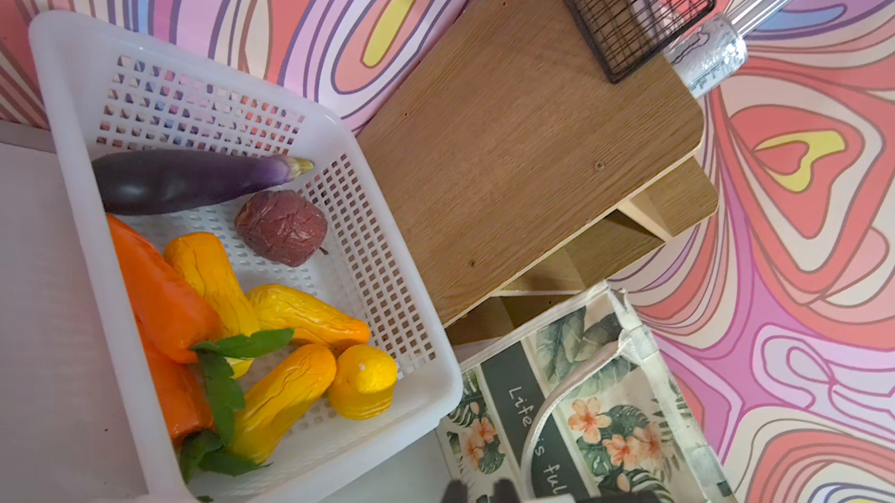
Question: In terms of real-world dimensions, which object is larger, the white basket at (x=130, y=92) or the lemon?
A) the lemon B) the white basket
Answer: B

Question: Which way sideways should the eggplant move so that it sits halfway across the photo horizontally?
A) left B) right
Answer: B

Question: The lemon: which way does the eggplant have to move to get there, right or left?
A) left B) right
Answer: B

Question: For a robot that picked up the lemon, which way would it carry it to reach the white basket at (x=130, y=92), left or right in the frame?
A) left B) right
Answer: A

